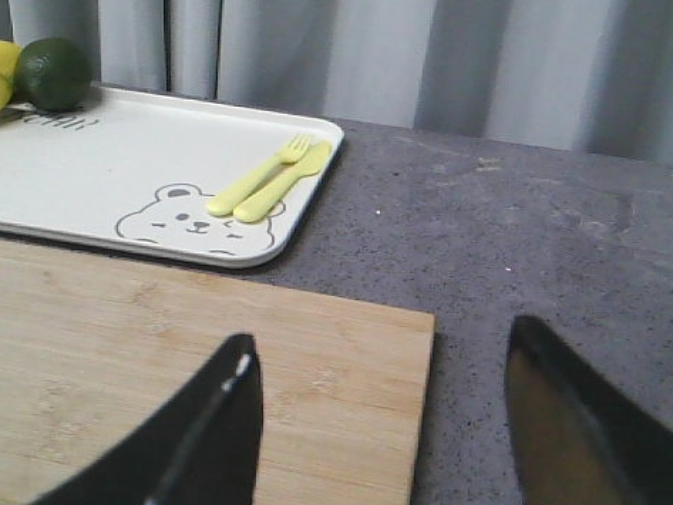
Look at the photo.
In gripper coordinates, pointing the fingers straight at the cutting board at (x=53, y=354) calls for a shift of 17 centimeters left and 14 centimeters down.
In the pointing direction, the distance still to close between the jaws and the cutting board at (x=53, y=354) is 21 centimeters.
